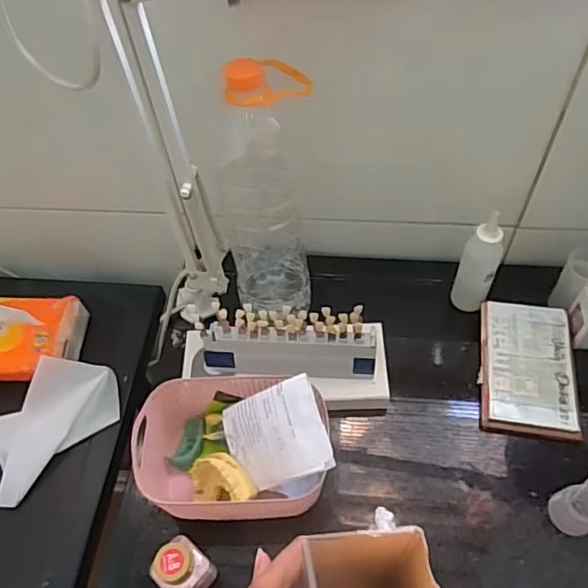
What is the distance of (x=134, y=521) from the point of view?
1.789 feet

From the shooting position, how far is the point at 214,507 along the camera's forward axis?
508 millimetres

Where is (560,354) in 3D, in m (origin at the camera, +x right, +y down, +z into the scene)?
(0.291, 0.066, 0.617)

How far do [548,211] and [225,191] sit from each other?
1.354 ft

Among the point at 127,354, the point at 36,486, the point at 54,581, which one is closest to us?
the point at 54,581

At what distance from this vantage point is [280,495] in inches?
20.53

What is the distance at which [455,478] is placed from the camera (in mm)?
558

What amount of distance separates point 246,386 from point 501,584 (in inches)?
11.39

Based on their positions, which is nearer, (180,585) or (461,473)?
(180,585)

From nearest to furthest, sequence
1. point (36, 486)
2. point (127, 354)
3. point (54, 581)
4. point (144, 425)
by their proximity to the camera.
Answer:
point (144, 425)
point (54, 581)
point (36, 486)
point (127, 354)

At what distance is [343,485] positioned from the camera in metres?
0.558

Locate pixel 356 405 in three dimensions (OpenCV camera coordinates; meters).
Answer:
(0.065, 0.115, 0.587)

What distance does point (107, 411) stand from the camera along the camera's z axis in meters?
0.682

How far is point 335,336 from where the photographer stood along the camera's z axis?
568 millimetres

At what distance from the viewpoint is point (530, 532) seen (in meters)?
0.526

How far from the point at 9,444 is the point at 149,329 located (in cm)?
21.2

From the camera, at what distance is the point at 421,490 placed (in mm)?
556

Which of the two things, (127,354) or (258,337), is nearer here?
(258,337)

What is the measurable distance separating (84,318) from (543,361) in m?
0.572

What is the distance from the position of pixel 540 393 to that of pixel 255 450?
0.999 ft

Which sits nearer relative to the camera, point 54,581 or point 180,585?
point 180,585

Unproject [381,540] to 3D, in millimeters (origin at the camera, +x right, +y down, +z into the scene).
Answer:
(39, 109, 251)

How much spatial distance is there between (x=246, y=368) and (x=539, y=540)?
32.3 cm
